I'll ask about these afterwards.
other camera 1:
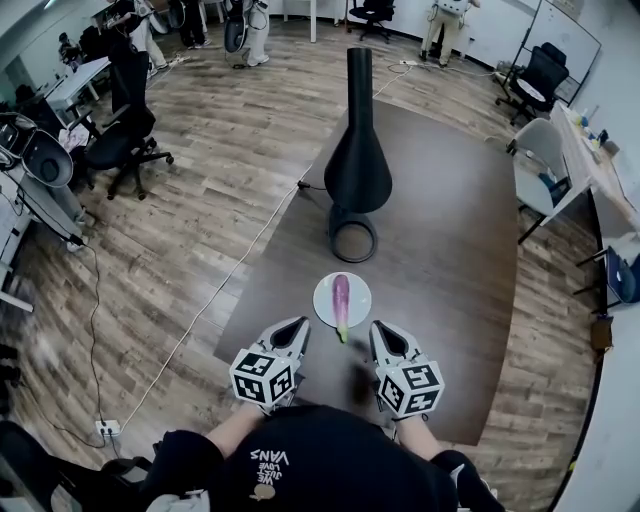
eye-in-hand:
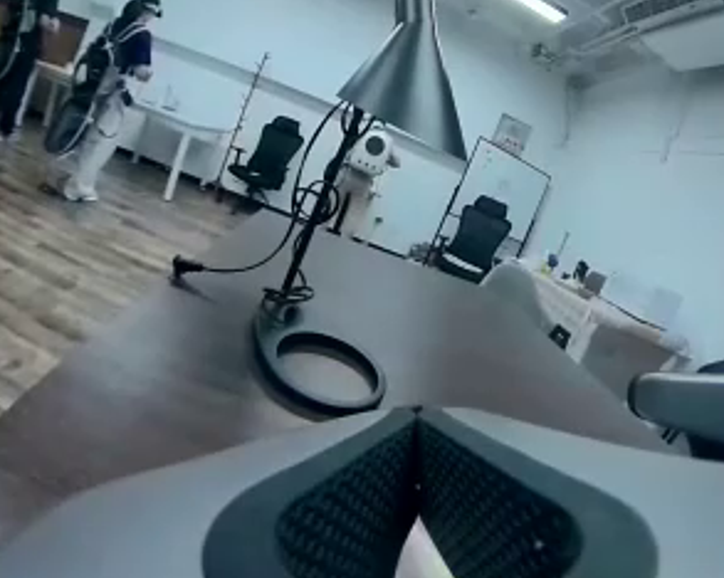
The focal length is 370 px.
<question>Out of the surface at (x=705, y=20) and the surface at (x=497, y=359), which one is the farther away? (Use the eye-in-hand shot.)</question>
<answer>surface at (x=705, y=20)</answer>
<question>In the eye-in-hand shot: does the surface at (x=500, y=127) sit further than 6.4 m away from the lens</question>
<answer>no</answer>
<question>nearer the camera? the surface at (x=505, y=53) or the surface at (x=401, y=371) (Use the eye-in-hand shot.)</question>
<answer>surface at (x=401, y=371)</answer>
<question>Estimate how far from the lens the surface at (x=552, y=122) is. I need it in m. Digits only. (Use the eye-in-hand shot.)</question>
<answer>4.1</answer>
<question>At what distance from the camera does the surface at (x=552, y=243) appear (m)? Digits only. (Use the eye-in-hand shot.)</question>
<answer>3.9</answer>
